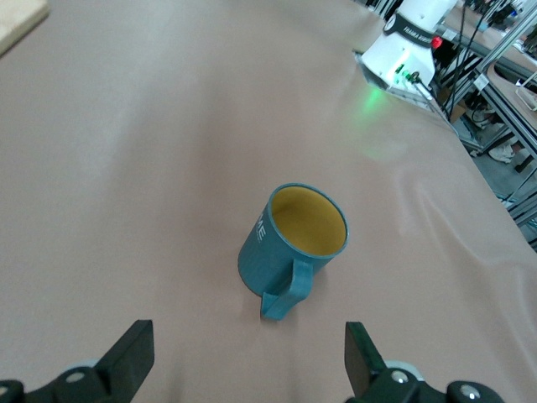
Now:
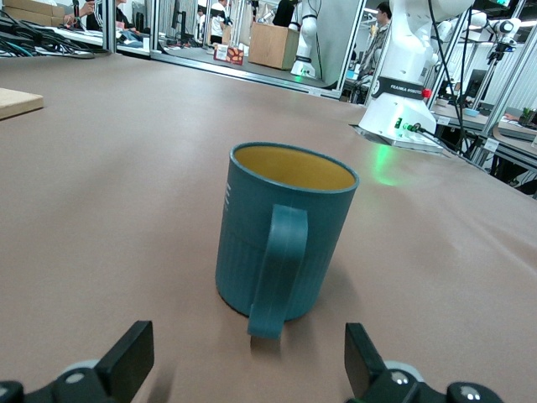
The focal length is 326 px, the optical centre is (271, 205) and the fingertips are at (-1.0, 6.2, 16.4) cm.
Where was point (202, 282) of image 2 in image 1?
[228, 263]
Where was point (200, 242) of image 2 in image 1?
[225, 220]
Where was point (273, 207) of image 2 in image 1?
[293, 262]
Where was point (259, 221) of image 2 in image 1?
[282, 263]
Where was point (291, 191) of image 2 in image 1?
[307, 255]
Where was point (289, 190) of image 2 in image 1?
[306, 254]
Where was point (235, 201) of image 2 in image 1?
[267, 243]
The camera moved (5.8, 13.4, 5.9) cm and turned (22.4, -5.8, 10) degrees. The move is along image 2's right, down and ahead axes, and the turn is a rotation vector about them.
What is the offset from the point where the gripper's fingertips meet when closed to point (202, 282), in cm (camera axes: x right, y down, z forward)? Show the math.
Same point in image 1: (228, 263)
Lens distortion: small
With the camera's turn undone = (228, 263) rotated by (-22.4, 5.8, -10) degrees = (282, 416)
Parallax in y = 416 - 282 = 134 px
Pixels from centre = 416 - 205 = 211 px
Depth = (focal length * move down - pixels from centre * move ahead) / parallax = (326 * 13.4 - 211 * 5.9) / 134 = (4368.4 - 1244.9) / 134 = 3123.5 / 134 = 23.3 cm
Right of the camera = (x - centre x) * depth / focal length = (202 - 271) * 23.3 / 326 = -4.9 cm
Down from the camera = (y - centre y) * depth / focal length = (282 - 205) * 23.3 / 326 = 5.5 cm
Offset = (right, down, depth) - fingertips = (-4.9, 5.5, 23.3) - (-1.0, 6.2, 16.4) = (-3.9, -0.7, 6.9) cm
Between the fingers? no
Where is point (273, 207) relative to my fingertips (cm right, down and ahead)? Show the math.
Same point in image 1: (293, 262)
Lens distortion: small
With the camera's turn undone = (293, 262) rotated by (-22.4, 5.8, -10) degrees = (357, 403)
Parallax in y = 403 - 207 = 196 px
Pixels from centre = 403 - 205 = 198 px
Depth = (focal length * move down - pixels from centre * move ahead) / parallax = (326 * 13.4 - 198 * 5.9) / 196 = (4368.4 - 1168.2) / 196 = 3200.2 / 196 = 16.3 cm
Right of the camera = (x - centre x) * depth / focal length = (273 - 271) * 16.3 / 326 = 0.1 cm
Down from the camera = (y - centre y) * depth / focal length = (207 - 205) * 16.3 / 326 = 0.1 cm
Offset = (right, down, depth) - fingertips = (0.1, 0.1, 16.3) - (-1.0, 6.2, 16.4) = (1.1, -6.1, -0.1) cm
Between the fingers? no
